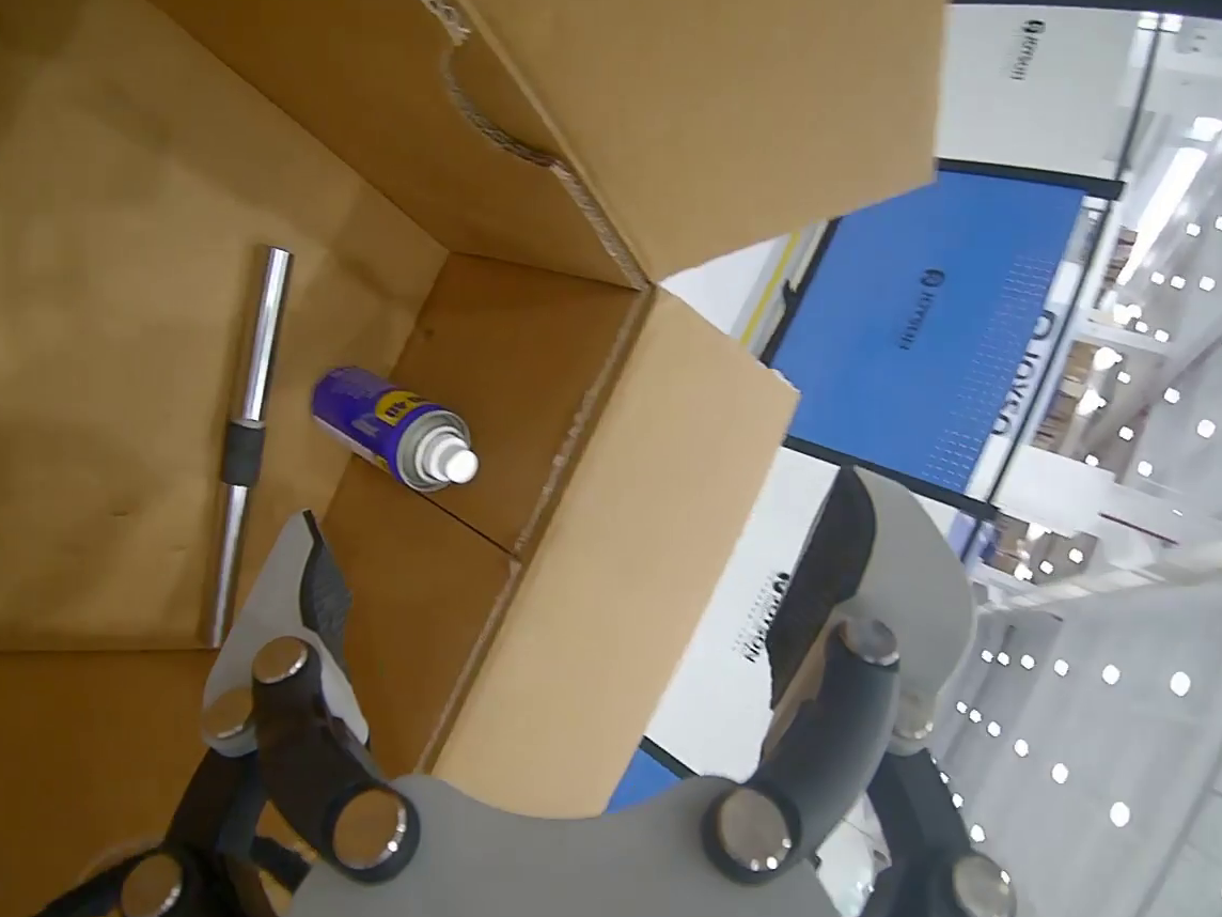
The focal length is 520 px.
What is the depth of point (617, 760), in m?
0.312
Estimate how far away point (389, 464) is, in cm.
26.1
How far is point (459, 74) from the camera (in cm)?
16.4
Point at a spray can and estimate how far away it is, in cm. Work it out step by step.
Pixel: (390, 424)
Edges: (374, 464), (416, 395)
Apparent span = √((416 - 374)² + (464 - 395)²) = 81 px
Real span ≈ 4.1 cm
Distance from the camera = focal length · real span / apparent span = 520 · 4.1 / 81 = 26.3 cm
